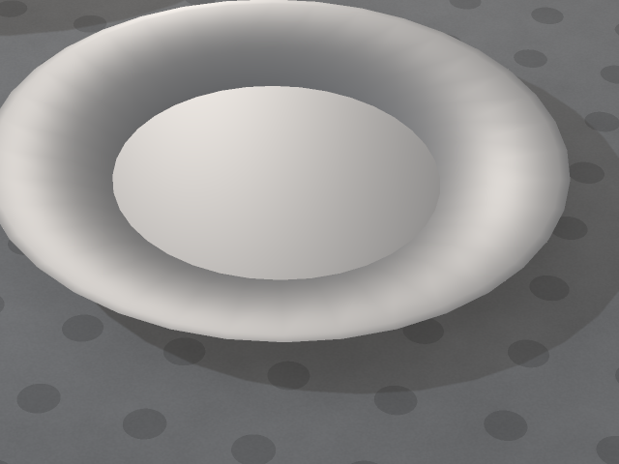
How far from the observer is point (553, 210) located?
0.548 metres

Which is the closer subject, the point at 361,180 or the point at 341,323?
the point at 341,323

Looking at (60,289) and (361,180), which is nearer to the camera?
(60,289)

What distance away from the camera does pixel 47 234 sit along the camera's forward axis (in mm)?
534

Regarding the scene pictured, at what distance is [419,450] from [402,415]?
0.014m

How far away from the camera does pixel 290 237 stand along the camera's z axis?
21.69 inches

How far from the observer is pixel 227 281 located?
1.734ft

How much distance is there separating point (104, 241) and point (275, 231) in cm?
5.3

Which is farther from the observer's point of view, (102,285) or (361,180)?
(361,180)

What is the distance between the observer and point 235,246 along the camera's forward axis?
1.792 ft

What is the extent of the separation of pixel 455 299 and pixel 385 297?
0.066 ft

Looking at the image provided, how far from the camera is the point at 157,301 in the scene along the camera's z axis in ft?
1.678

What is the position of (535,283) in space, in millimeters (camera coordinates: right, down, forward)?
(68, 16, 543)

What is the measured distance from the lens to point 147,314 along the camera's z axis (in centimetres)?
50.4

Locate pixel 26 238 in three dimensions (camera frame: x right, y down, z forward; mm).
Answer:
(-83, 2, 530)

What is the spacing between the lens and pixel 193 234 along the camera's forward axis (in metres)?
0.551

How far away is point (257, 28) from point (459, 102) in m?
0.080

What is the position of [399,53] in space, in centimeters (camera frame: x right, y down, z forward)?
(3.1, -6.1, 62.1)

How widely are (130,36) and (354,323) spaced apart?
16.6 cm

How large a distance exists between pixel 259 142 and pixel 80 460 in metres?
0.150

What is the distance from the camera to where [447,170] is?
0.579 m
